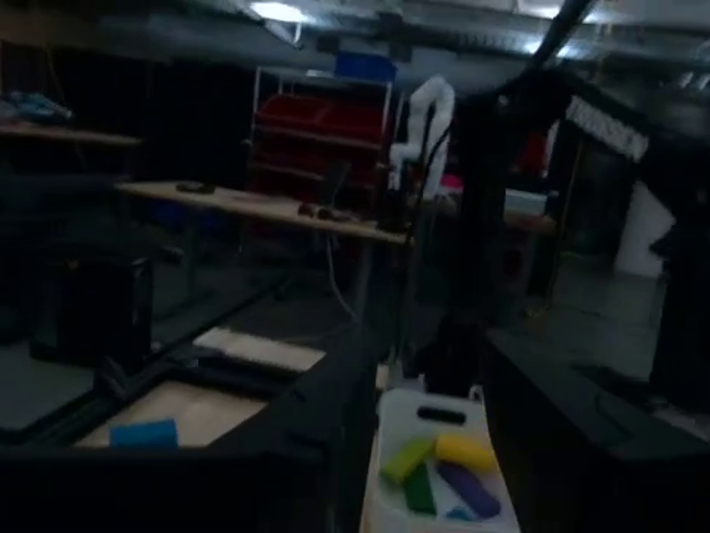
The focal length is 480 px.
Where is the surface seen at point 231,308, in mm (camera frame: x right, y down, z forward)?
(-768, 266, 3069)

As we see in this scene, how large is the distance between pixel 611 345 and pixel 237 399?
3218 millimetres

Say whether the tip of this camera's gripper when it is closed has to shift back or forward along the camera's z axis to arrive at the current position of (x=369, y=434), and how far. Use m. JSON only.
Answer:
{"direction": "back", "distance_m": 0.018}

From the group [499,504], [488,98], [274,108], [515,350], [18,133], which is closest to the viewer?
[515,350]

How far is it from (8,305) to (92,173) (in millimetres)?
1295

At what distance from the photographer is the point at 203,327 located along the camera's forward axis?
9.024ft

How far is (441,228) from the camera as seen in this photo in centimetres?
272.9

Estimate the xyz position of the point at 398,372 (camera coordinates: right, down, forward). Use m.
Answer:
(0.065, 0.154, 0.695)

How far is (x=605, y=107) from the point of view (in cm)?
41.2

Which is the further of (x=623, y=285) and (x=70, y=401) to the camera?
(x=623, y=285)

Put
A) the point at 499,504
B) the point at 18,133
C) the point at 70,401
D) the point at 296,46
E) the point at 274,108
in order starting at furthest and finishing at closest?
1. the point at 296,46
2. the point at 274,108
3. the point at 18,133
4. the point at 70,401
5. the point at 499,504

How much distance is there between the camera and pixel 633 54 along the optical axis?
12.942 ft

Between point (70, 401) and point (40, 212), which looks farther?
point (40, 212)

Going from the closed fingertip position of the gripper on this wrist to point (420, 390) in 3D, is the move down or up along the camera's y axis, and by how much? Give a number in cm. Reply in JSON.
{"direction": "down", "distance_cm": 13.5}

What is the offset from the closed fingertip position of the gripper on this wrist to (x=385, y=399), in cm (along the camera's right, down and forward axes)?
(1.4, 12.0, 39.5)

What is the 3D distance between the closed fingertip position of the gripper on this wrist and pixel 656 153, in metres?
0.366

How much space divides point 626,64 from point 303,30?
3001 mm

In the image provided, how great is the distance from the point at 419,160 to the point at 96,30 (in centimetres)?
381.0

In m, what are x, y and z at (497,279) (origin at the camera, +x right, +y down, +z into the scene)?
(0.172, 0.015, 0.566)

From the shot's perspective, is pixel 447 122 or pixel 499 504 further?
pixel 447 122

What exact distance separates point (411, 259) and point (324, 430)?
8.422 feet

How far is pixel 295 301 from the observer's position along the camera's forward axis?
3.359 metres

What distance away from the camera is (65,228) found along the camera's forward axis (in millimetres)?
3206

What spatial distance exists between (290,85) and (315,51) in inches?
40.66

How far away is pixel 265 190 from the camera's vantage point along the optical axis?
3.781m

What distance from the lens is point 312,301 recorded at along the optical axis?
11.158 feet

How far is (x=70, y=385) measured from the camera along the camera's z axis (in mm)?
2156
